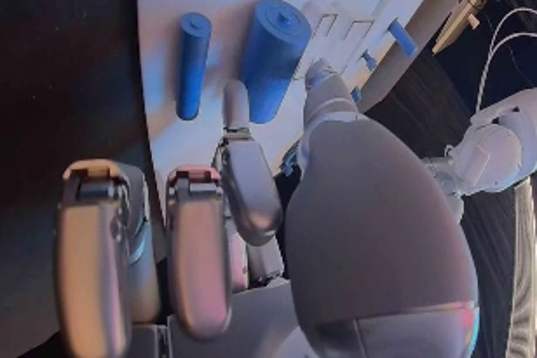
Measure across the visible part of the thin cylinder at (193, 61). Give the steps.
Real size ≈ 4.8 cm
Edge pixels: (191, 119), (195, 13)
Apparent size = √((195 − 191)² + (119 − 13)²) = 106 px
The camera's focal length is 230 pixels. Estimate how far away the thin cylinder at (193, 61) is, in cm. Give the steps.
Depth = focal length × real size ÷ apparent size = 230 × 4.8 ÷ 106 = 10.4 cm
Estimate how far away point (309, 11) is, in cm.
15.6
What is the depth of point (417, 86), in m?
1.75
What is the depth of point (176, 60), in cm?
11.6
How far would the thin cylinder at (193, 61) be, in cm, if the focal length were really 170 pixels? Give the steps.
Depth = focal length × real size ÷ apparent size = 170 × 4.8 ÷ 106 = 7.7 cm
